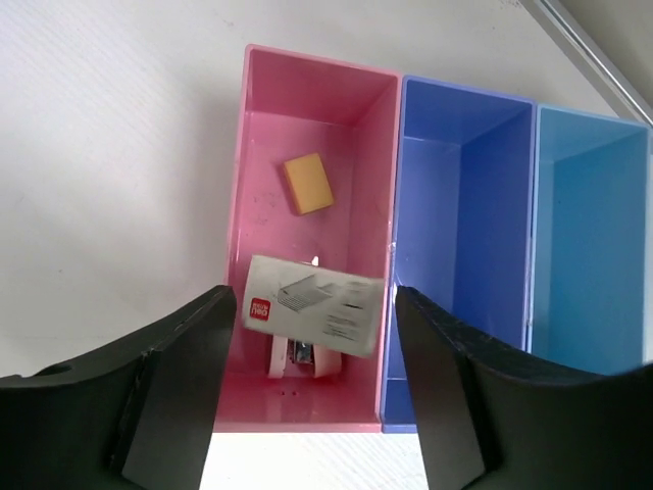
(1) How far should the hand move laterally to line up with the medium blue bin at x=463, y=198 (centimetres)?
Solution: It comes to 9.4 centimetres to the right.
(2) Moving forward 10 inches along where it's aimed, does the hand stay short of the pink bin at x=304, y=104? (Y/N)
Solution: N
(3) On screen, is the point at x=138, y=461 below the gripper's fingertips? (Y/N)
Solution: Y.
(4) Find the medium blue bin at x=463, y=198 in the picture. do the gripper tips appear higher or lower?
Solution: In the picture, the gripper tips appear lower than the medium blue bin at x=463, y=198.
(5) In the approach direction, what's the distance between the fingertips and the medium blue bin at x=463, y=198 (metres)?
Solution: I'd say 0.109 metres.
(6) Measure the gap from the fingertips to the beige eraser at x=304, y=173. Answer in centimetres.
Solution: It's 10.5 centimetres.
